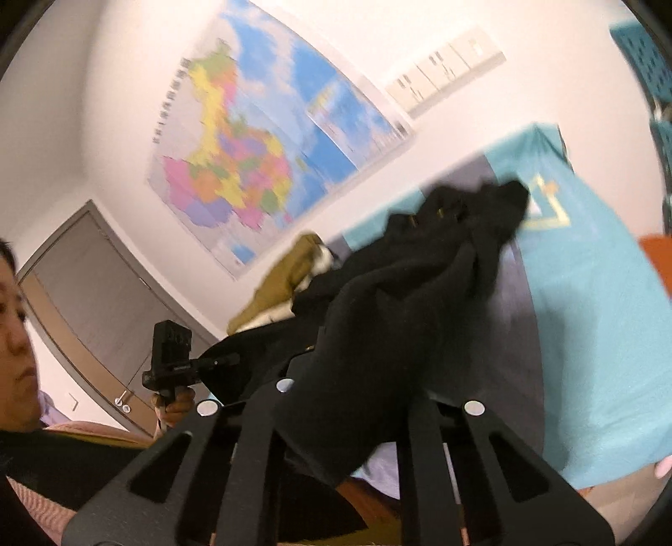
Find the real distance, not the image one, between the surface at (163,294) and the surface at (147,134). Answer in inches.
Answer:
43.9 in
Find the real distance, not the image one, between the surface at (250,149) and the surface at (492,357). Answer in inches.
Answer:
28.0 in
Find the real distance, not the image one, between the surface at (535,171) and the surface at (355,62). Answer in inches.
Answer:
15.8 in
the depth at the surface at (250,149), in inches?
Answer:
24.9 in
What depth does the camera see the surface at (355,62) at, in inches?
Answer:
15.8 in
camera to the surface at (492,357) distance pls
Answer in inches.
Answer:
7.7 in
